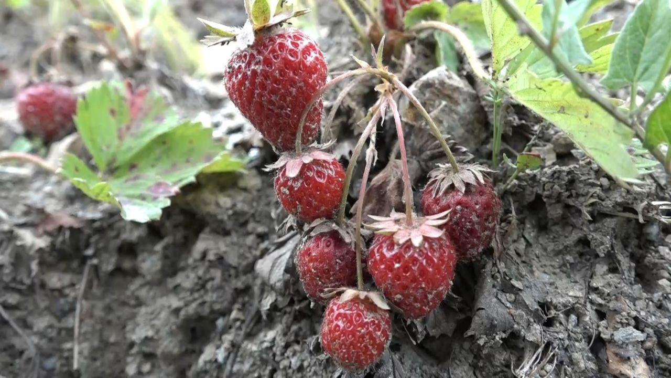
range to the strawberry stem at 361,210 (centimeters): 17.4
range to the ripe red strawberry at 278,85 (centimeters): 17.6
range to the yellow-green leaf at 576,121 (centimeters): 16.8
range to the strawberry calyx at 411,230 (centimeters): 16.8
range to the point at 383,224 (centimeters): 17.2
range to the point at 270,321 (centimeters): 21.8
